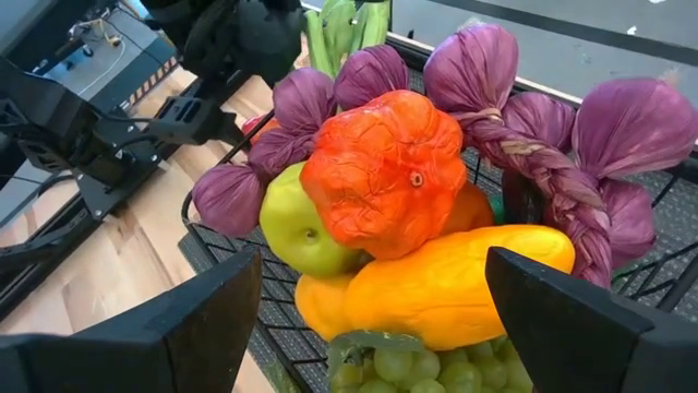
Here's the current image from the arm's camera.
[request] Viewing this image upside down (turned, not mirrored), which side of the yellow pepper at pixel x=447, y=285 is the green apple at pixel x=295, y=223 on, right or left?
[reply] right
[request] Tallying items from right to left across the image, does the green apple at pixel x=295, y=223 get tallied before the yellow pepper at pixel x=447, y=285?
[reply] no
